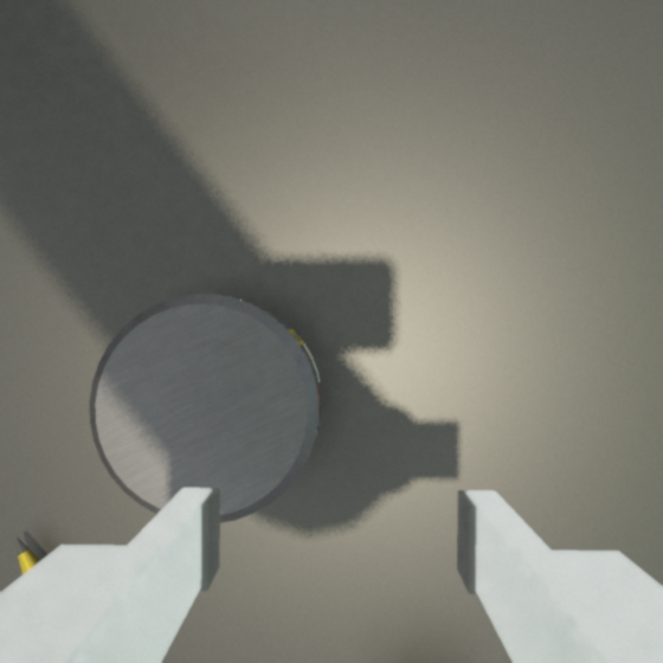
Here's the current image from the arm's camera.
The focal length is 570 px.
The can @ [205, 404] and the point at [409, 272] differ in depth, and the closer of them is the can @ [205, 404].
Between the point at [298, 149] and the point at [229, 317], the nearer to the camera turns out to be the point at [229, 317].
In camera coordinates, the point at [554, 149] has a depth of 24.0 cm.
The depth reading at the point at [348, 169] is 24.2 cm.
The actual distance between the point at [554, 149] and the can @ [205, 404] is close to 17.5 cm.
